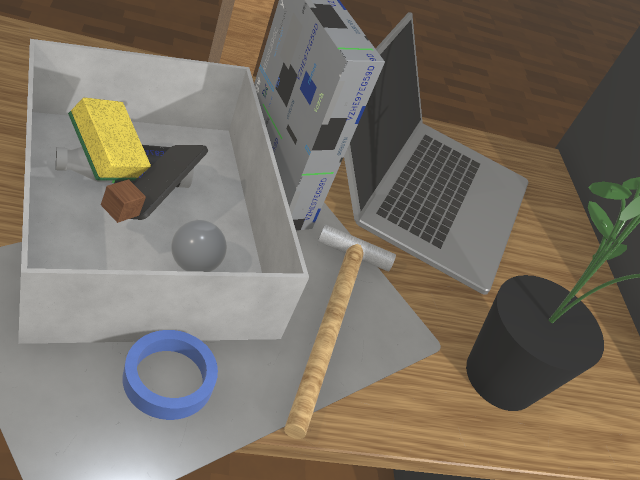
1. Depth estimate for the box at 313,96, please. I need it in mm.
902
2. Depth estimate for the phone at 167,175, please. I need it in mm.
918
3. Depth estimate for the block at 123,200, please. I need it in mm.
827
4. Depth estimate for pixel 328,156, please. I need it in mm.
942
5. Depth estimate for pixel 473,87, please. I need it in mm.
3494
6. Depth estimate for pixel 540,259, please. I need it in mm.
1170
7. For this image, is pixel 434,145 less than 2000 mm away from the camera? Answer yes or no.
yes
